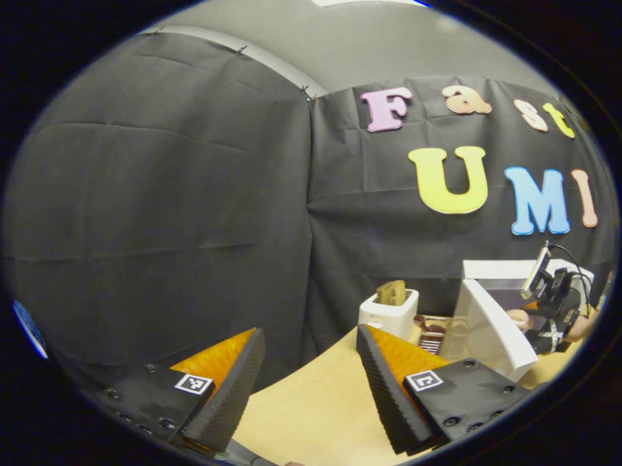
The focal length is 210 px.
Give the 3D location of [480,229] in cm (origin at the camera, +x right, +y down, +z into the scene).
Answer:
(65.9, -2.1, 60.6)

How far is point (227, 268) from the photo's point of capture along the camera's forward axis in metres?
0.632

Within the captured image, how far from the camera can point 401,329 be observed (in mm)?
424

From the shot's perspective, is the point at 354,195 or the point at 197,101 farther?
the point at 354,195

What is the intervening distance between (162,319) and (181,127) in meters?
0.688

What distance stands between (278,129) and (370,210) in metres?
0.593

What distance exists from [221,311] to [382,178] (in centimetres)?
86.2

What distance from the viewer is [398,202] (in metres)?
0.790

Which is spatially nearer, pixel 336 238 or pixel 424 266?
pixel 424 266

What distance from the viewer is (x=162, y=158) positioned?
46.6 centimetres

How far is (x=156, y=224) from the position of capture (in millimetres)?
461

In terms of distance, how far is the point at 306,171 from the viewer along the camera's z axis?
0.980m

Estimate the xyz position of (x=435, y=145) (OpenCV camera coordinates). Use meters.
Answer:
(0.547, -0.440, 0.718)

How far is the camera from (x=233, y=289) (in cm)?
63.9

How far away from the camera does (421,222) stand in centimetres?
73.7

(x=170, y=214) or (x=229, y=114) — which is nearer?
(x=170, y=214)

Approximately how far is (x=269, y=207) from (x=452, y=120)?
3.200ft

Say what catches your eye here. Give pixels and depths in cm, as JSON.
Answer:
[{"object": "rack", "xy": [430, 327], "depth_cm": 42.0}]
